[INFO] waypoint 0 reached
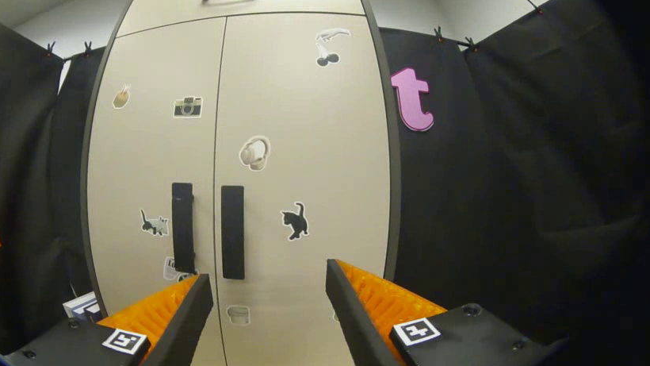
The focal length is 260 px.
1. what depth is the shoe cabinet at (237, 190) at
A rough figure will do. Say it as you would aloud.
Twelve inches
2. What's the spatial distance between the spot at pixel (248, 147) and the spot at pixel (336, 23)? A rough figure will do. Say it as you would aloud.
Eleven inches
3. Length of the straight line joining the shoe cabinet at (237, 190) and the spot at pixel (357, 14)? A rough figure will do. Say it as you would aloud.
Sixteen inches
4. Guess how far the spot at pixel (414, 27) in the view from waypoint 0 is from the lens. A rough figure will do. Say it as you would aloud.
Forty-two inches
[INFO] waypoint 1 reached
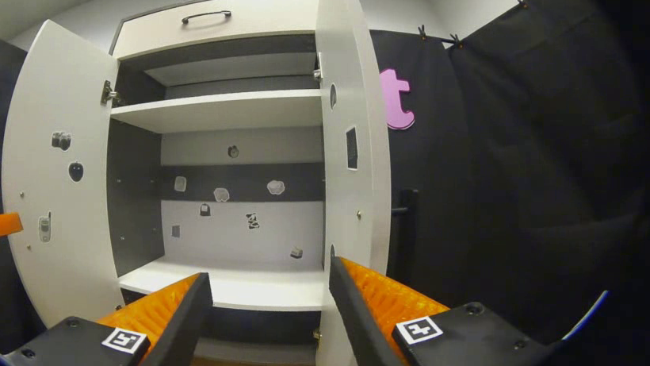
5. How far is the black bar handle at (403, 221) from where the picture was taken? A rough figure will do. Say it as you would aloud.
Thirty-seven inches
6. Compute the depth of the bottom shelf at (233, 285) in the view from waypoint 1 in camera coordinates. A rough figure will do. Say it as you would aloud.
Twenty inches
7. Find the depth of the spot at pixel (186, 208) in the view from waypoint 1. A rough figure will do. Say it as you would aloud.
Twenty-seven inches
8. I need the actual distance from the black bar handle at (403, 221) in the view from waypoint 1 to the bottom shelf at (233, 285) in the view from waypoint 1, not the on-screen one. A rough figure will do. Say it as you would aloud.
Twenty-six inches
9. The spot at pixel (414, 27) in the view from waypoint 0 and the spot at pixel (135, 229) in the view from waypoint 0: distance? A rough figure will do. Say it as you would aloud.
Fifty-nine inches
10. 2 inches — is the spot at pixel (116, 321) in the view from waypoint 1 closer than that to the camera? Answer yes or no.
No
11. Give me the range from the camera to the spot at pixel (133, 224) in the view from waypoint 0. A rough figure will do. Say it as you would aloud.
Twelve inches
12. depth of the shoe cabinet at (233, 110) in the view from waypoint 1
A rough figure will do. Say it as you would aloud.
Nineteen inches
